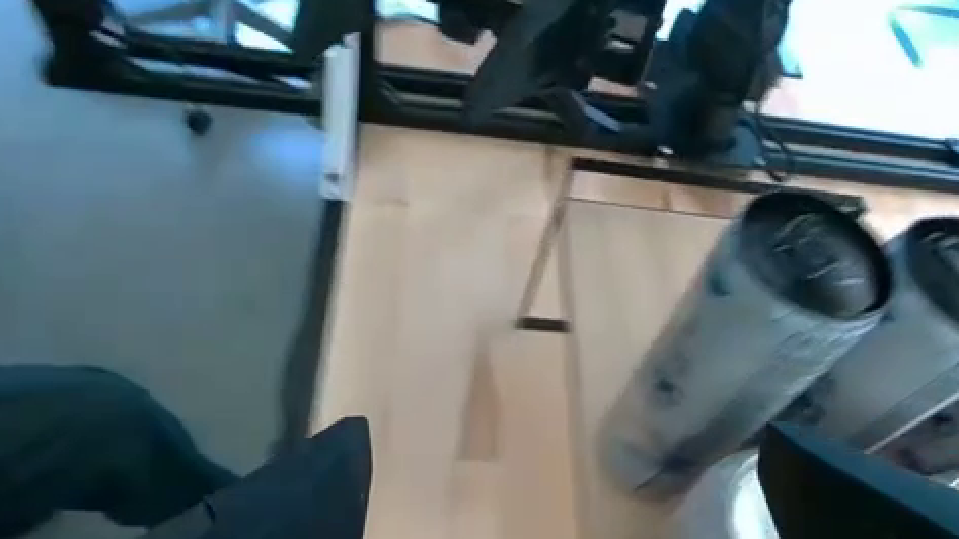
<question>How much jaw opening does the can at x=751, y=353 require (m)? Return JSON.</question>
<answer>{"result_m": 0.054}</answer>
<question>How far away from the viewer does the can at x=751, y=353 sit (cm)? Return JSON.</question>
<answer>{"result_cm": 21.7}</answer>
